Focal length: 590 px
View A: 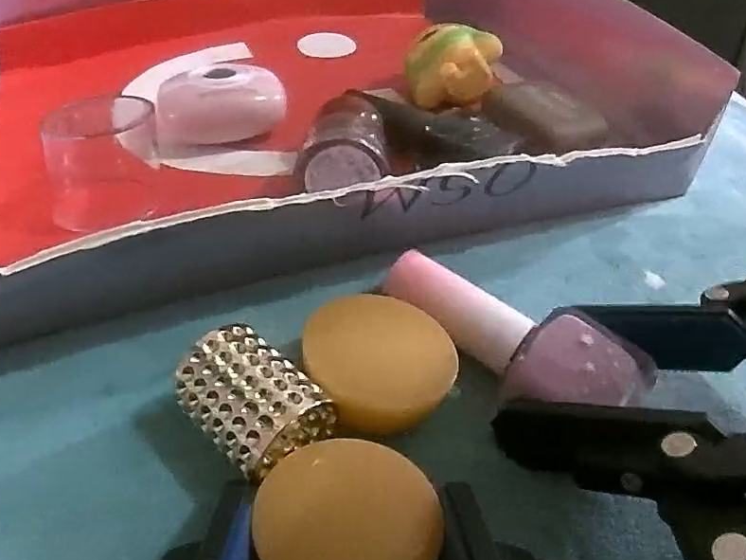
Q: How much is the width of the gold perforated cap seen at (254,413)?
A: Roughly 1.3 in
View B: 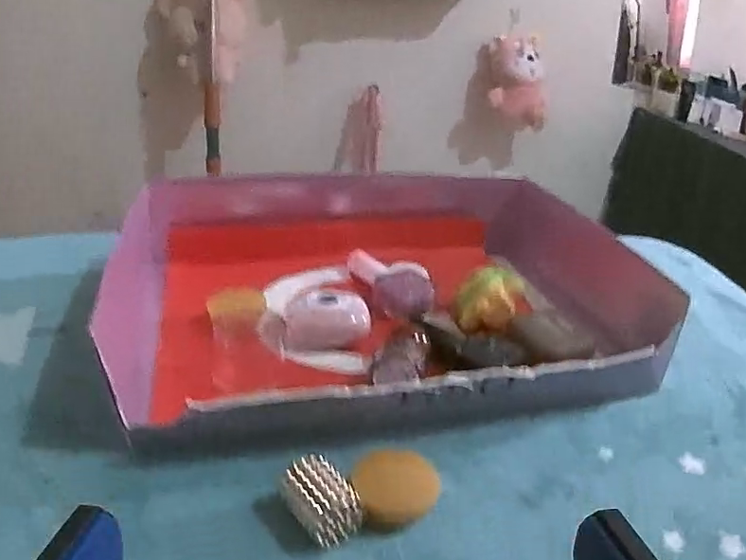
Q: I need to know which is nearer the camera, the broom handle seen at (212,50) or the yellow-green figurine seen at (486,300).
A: The yellow-green figurine
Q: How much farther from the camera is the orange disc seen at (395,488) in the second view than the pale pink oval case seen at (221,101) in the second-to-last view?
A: 1.5 in
